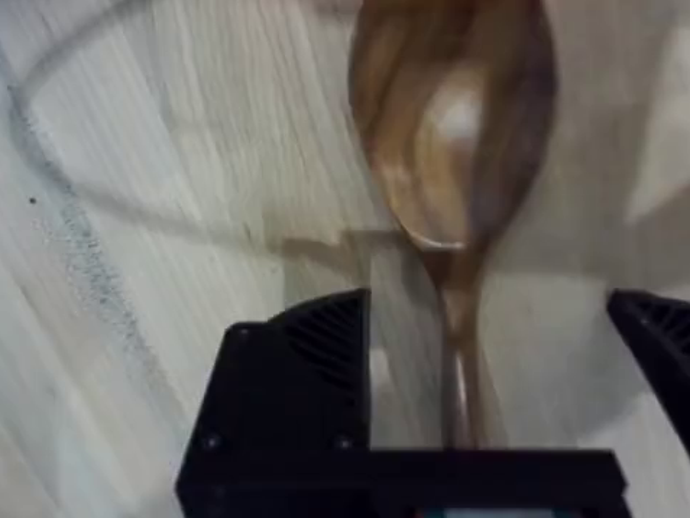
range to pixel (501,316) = 21 centimeters
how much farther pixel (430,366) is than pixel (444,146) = 5 centimeters
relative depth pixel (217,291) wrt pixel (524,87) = 6 centimeters
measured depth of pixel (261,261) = 21 centimeters
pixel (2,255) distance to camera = 23 centimeters
